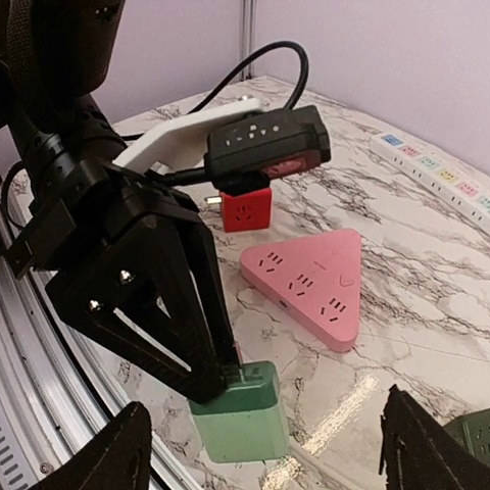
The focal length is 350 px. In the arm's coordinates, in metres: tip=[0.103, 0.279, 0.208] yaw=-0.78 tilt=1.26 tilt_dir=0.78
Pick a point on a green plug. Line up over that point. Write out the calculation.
Green plug: at (242, 428)
Going straight down, the gripper lands at: (256, 463)
Offset right in the image ≈ -0.007 m
Offset up in the image ≈ 0.014 m
Image right, in the arm's axes = (cos(yaw), sin(yaw)) = (cos(-0.78), sin(-0.78)) = (0.711, -0.703)
Image up, in the arm's axes = (-sin(yaw), cos(yaw)) = (0.703, 0.711)
Move = offset right * image right + offset up * image up = -0.007 * (0.711, -0.703) + 0.014 * (0.703, 0.711) = (0.005, 0.015) m
Target = tip + move = (0.103, 0.279) + (0.005, 0.015) = (0.108, 0.294) m
Length of the move = sqrt(0.005^2 + 0.015^2) = 0.016 m
Already lined up (within 0.02 m)? 0.016 < 0.02, so yes
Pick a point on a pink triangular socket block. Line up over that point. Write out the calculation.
Pink triangular socket block: at (310, 275)
Going straight down, the gripper lands at: (256, 463)
Offset right in the image ≈ 0.058 m
Offset up in the image ≈ 0.201 m
Image right, in the arm's axes = (cos(yaw), sin(yaw)) = (cos(-0.78), sin(-0.78)) = (0.711, -0.703)
Image up, in the arm's axes = (-sin(yaw), cos(yaw)) = (0.703, 0.711)
Move = offset right * image right + offset up * image up = 0.058 * (0.711, -0.703) + 0.201 * (0.703, 0.711) = (0.183, 0.102) m
Target = tip + move = (0.103, 0.279) + (0.183, 0.102) = (0.286, 0.381) m
Length of the move = sqrt(0.183^2 + 0.102^2) = 0.210 m
Already lined up (within 0.02 m)? 0.210 >= 0.02, so no
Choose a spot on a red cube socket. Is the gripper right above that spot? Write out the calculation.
Red cube socket: at (247, 211)
Going straight down, the gripper lands at: (256, 463)
Offset right in the image ≈ -0.008 m
Offset up in the image ≈ 0.303 m
Image right, in the arm's axes = (cos(yaw), sin(yaw)) = (cos(-0.78), sin(-0.78)) = (0.711, -0.703)
Image up, in the arm's axes = (-sin(yaw), cos(yaw)) = (0.703, 0.711)
Move = offset right * image right + offset up * image up = -0.008 * (0.711, -0.703) + 0.303 * (0.703, 0.711) = (0.207, 0.221) m
Target = tip + move = (0.103, 0.279) + (0.207, 0.221) = (0.310, 0.500) m
Length of the move = sqrt(0.207^2 + 0.221^2) = 0.303 m
Lined up (within 0.02 m)? 0.303 >= 0.02, so no
